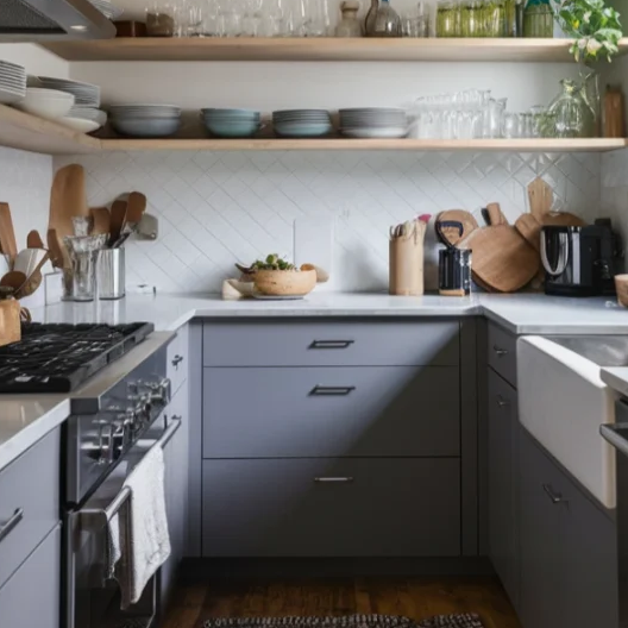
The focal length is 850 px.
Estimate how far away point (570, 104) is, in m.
3.35
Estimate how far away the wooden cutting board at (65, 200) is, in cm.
332.4
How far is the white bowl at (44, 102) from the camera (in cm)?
243.9
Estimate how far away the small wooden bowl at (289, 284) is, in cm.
308.8
